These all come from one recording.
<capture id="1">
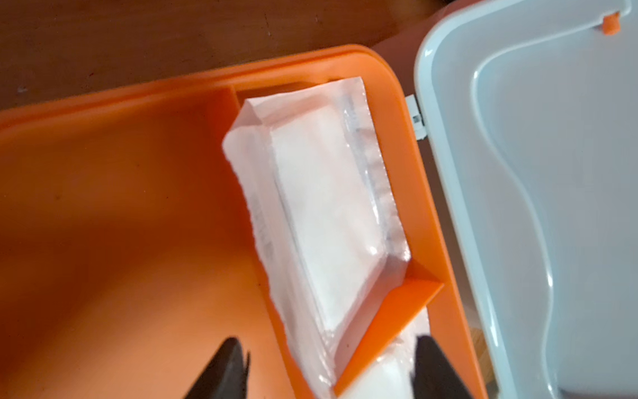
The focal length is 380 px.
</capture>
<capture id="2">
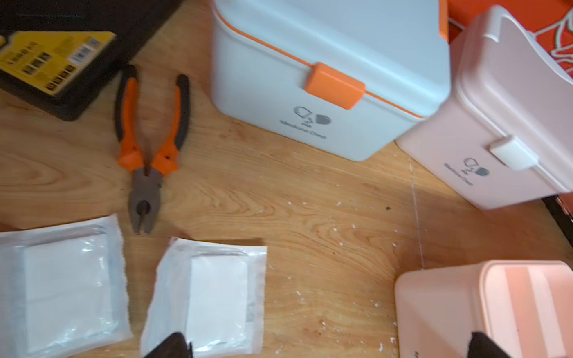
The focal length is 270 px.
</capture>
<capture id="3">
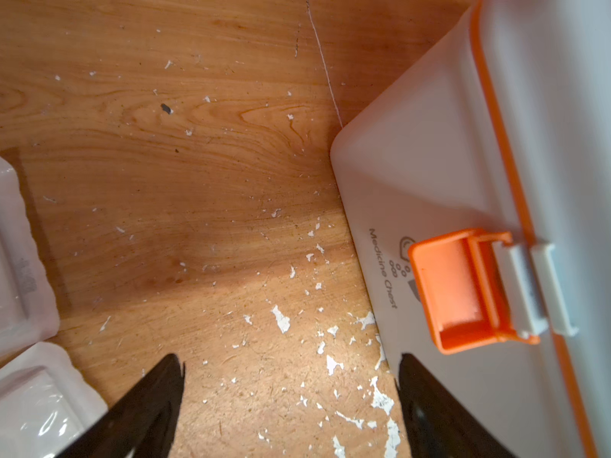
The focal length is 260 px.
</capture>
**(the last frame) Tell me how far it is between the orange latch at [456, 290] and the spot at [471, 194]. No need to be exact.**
0.04 m.

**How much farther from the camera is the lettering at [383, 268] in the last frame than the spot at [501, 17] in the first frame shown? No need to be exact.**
0.04 m.

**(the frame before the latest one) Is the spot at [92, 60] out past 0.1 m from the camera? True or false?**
True.

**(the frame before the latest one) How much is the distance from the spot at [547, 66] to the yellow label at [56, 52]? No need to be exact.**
0.54 m.

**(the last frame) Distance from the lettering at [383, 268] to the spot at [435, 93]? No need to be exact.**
0.11 m.

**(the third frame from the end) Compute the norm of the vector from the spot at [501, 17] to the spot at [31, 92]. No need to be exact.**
0.23 m.

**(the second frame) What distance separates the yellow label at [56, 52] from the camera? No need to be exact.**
0.28 m.

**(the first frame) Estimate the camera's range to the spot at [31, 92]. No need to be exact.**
0.19 m.

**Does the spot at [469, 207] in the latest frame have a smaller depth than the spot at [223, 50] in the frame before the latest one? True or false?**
True.

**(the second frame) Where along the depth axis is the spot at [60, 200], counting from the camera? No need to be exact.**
0.27 m.

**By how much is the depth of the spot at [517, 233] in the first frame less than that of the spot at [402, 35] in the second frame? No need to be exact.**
0.04 m.

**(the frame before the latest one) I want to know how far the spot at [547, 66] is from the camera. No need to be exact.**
0.31 m.

